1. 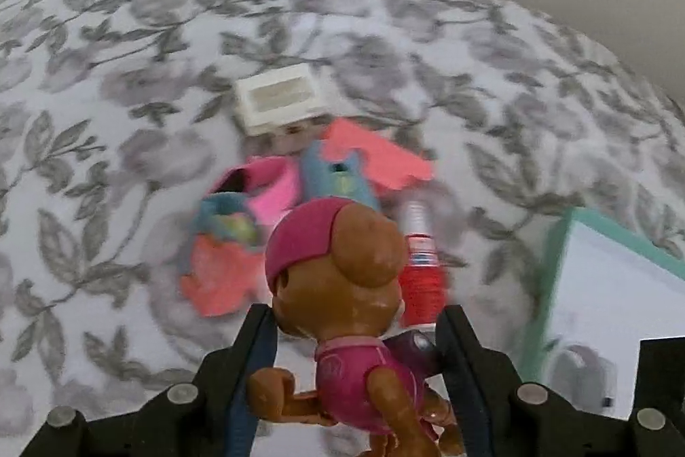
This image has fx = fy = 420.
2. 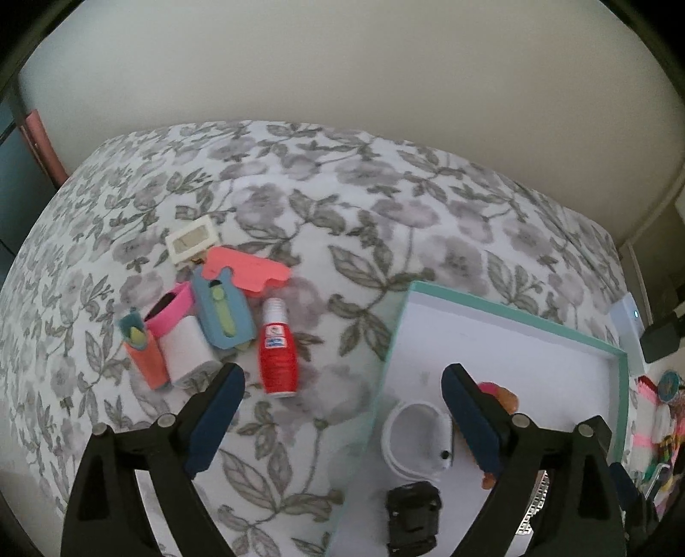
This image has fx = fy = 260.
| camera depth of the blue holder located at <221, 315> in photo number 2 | 18.6 cm |
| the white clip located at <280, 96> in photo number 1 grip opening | 5.5 cm |
